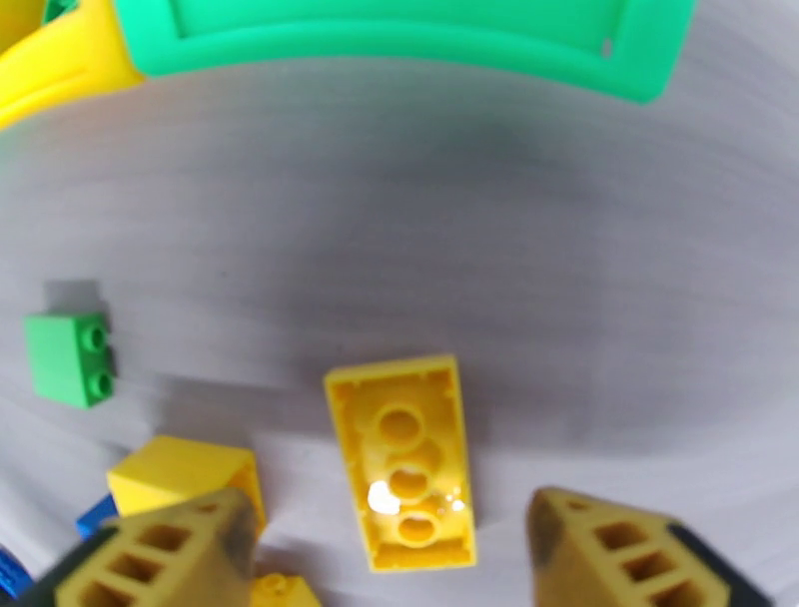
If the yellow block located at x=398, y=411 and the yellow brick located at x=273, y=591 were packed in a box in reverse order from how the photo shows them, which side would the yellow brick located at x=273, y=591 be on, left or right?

right

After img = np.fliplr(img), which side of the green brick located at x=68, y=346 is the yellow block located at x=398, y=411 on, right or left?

left

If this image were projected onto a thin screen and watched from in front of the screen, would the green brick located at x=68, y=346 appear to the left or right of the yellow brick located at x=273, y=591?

left

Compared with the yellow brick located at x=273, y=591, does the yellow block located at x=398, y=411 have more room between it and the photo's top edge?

no

